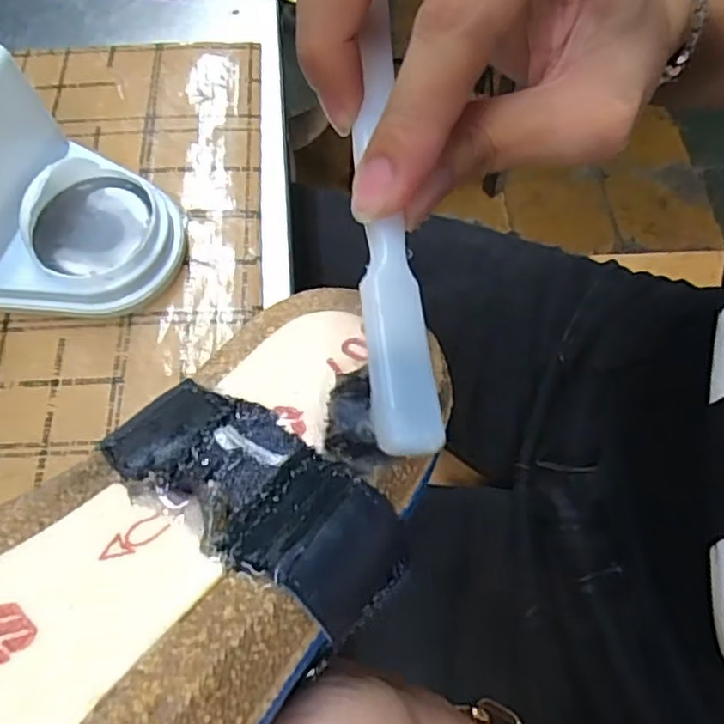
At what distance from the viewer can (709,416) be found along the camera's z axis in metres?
0.237

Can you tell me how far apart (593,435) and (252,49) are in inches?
12.72

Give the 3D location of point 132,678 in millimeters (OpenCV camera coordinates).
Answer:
(-32, 42, 96)

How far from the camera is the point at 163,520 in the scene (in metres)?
0.118

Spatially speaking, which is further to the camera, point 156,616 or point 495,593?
point 495,593

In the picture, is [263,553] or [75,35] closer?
[263,553]

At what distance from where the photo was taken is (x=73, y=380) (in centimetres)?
32.6

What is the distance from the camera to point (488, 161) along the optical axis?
15.0 cm

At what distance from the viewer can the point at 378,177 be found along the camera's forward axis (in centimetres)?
13.4

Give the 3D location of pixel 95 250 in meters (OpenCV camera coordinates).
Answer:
(-0.140, -0.060, 0.325)

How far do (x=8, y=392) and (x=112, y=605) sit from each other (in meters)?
0.261

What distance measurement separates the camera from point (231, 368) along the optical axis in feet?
0.498

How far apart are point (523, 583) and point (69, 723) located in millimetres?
358

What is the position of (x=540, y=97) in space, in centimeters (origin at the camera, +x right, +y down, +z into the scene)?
(4.4, -6.6, 15.1)

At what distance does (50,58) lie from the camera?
0.394 m

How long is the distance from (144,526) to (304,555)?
0.092 feet

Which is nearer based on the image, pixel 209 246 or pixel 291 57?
pixel 209 246

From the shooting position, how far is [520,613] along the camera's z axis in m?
0.410

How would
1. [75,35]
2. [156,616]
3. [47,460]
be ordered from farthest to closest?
[75,35] → [47,460] → [156,616]

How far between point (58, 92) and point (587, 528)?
1.349ft

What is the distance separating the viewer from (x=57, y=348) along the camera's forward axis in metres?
0.329

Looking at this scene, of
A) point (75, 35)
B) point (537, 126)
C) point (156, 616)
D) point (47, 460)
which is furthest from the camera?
point (75, 35)

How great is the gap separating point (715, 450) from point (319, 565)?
16.8 centimetres
